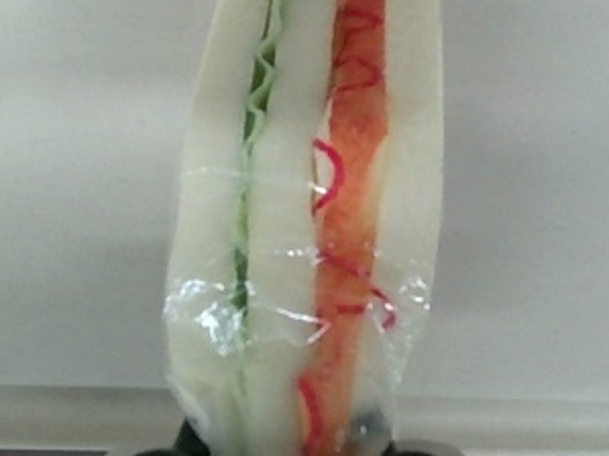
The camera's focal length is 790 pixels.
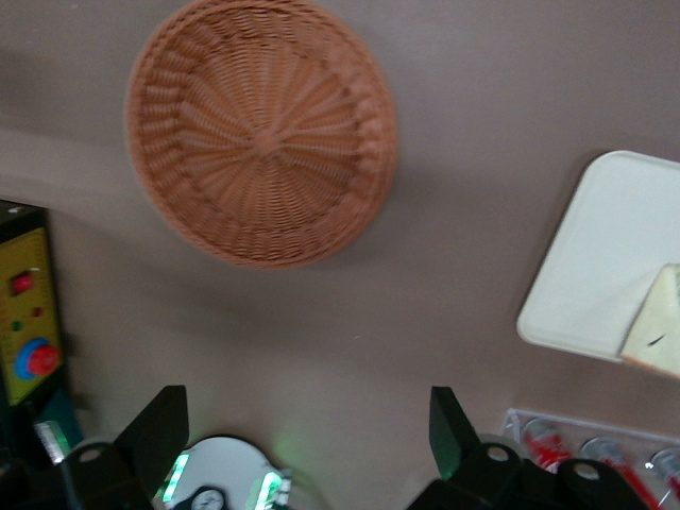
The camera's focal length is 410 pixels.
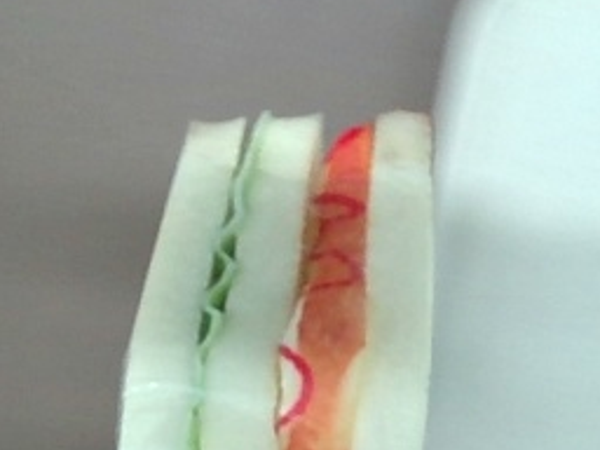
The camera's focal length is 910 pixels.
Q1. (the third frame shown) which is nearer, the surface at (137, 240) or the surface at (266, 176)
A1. The surface at (266, 176).

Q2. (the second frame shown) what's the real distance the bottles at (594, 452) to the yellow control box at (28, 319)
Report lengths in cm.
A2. 83.4 cm.

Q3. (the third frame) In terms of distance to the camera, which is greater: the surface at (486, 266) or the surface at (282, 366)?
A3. The surface at (486, 266).

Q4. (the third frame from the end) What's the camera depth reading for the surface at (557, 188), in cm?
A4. 26.5 cm.

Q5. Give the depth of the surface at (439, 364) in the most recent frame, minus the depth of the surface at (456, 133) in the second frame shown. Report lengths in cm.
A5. -15.1 cm.

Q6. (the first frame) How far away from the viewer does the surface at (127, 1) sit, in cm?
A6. 22.8 cm.

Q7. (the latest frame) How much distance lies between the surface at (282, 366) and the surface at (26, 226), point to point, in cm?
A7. 21.0 cm.

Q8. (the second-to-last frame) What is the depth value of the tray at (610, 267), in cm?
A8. 52.0 cm.

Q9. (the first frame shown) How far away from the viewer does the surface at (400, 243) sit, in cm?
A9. 11.8 cm.

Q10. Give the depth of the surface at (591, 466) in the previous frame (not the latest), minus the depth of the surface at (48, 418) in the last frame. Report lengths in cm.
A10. -23.3 cm.

